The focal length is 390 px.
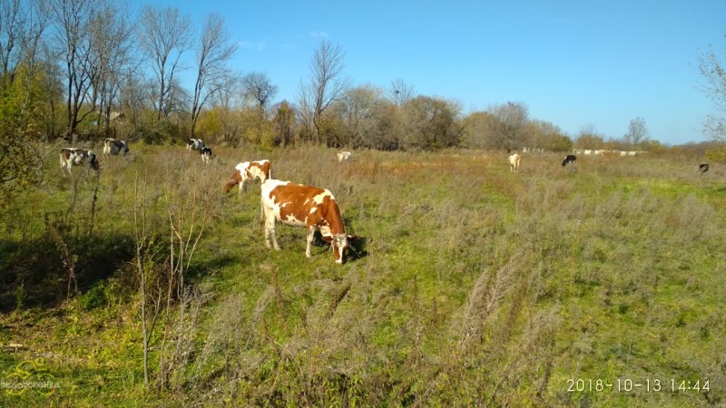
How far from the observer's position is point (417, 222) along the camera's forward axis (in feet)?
32.5

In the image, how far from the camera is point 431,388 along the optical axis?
298 cm

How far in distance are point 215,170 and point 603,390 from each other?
1256 cm

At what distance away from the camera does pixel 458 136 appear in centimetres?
5319

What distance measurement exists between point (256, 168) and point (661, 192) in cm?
1710

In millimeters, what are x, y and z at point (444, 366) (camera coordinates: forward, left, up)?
(3066, -641, -1285)

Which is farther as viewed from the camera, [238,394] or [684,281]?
[684,281]

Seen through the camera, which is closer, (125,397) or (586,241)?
(125,397)

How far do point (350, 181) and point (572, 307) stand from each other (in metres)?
8.57

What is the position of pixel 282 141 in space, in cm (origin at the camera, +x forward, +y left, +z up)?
(3169, 655, 507)

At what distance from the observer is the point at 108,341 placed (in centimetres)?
469

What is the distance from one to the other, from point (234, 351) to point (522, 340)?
2.71 metres

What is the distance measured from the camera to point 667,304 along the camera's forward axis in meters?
6.30

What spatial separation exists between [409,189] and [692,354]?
10247mm

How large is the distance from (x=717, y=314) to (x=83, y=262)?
982 cm

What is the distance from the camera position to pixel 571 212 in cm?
1080

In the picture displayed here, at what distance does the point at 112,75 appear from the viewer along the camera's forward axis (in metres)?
28.0

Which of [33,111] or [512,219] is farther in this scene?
[512,219]

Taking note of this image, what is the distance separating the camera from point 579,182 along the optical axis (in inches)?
730

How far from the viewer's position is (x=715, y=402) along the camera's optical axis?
393 centimetres

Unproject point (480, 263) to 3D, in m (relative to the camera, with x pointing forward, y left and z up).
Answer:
(7.36, -2.23, -1.13)

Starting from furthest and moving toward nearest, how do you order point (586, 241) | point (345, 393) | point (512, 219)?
point (512, 219) → point (586, 241) → point (345, 393)

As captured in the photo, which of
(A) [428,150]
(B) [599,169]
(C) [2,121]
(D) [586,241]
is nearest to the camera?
(C) [2,121]
